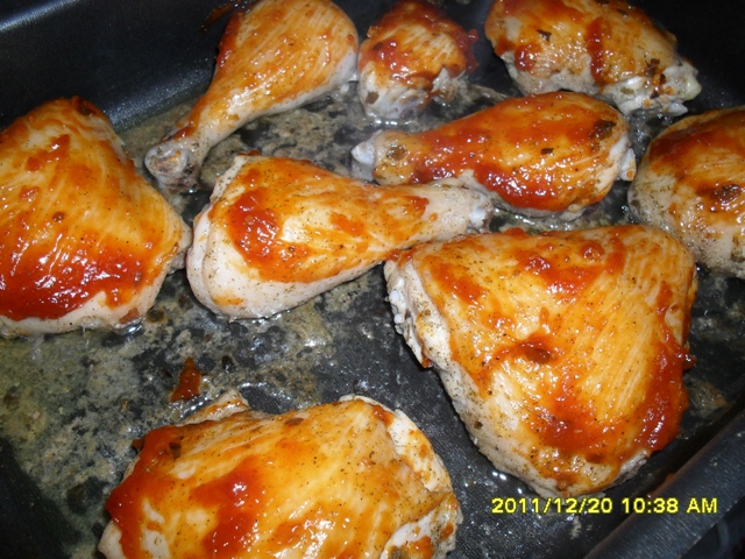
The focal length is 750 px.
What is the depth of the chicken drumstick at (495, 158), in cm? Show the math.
Opposite edges: (351, 153), (633, 153)
Real size ≈ 13.8 cm
Size in the image = 633 − 351 = 282 px
Depth = focal length × real size ÷ size in the image = 750 × 13.8 ÷ 282 = 36.7 cm
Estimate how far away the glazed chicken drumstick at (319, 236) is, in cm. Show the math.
Opposite edges: (213, 188), (484, 224)
Real size ≈ 12.0 cm
Size in the image = √((484 − 213)² + (224 − 188)²) = 273 px
Depth = focal length × real size ÷ size in the image = 750 × 12.0 ÷ 273 = 33.0 cm
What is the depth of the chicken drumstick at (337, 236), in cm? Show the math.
Opposite edges: (211, 195), (483, 226)
Real size ≈ 12.0 cm
Size in the image = √((483 − 211)² + (226 − 195)²) = 274 px
Depth = focal length × real size ÷ size in the image = 750 × 12.0 ÷ 274 = 32.8 cm
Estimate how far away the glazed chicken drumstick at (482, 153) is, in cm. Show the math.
Opposite edges: (351, 154), (633, 154)
Real size ≈ 13.8 cm
Size in the image = 633 − 351 = 282 px
Depth = focal length × real size ÷ size in the image = 750 × 13.8 ÷ 282 = 36.7 cm
